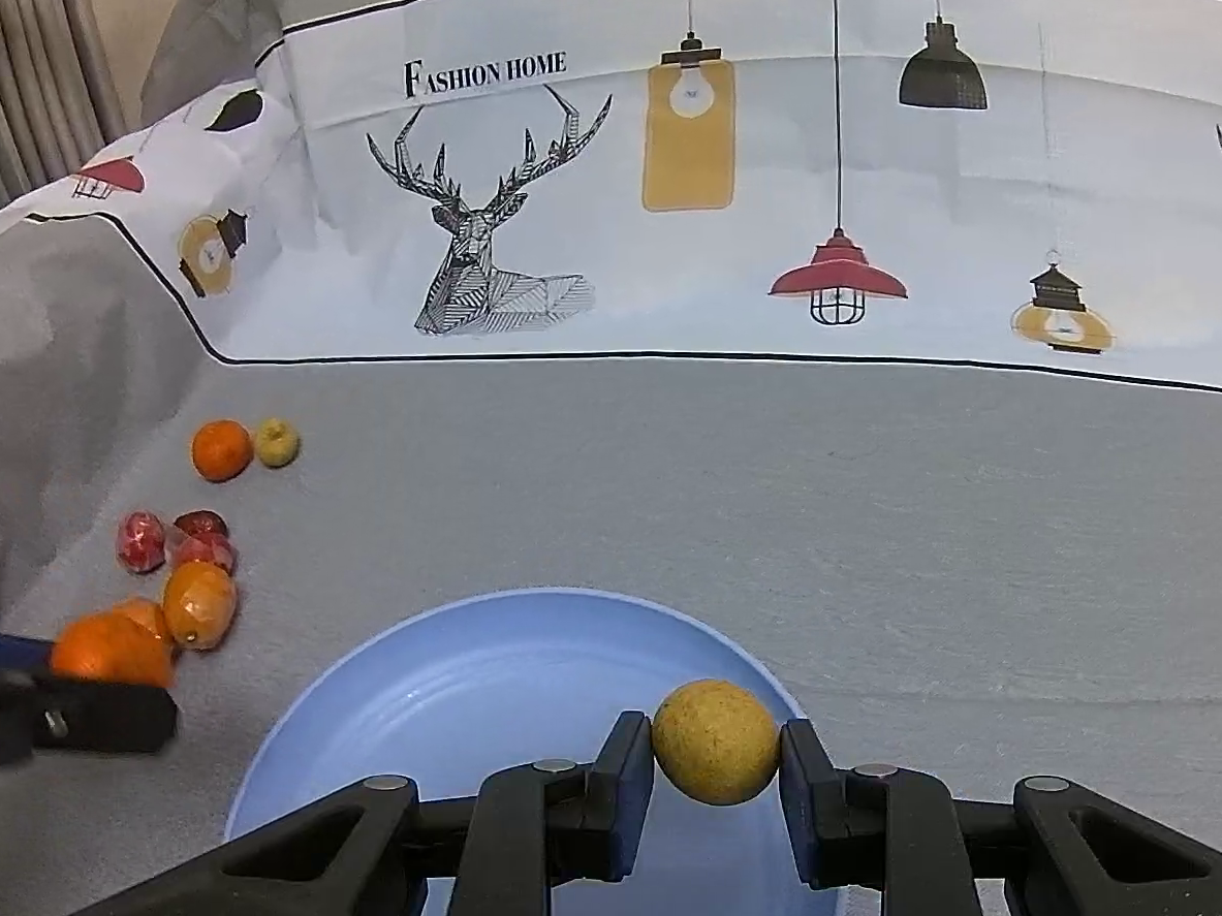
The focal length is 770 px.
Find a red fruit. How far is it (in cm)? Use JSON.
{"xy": [142, 539], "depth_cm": 32.1}
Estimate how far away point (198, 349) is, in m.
0.441
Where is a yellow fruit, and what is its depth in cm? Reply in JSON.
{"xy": [273, 437], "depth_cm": 37.2}
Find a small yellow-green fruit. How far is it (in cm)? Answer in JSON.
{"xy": [715, 739], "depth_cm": 13.4}
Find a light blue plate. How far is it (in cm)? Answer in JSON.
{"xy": [474, 689], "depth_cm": 26.9}
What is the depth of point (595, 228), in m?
0.478
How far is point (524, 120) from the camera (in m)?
0.477
